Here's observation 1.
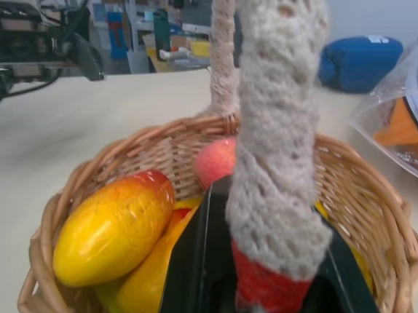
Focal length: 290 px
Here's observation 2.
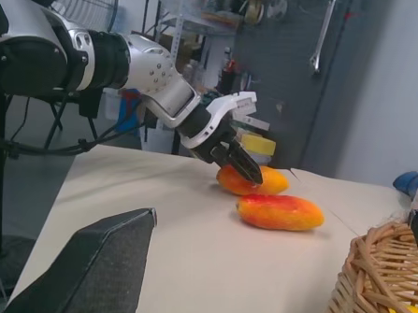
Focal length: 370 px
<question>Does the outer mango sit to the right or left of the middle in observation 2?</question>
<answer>Right.</answer>
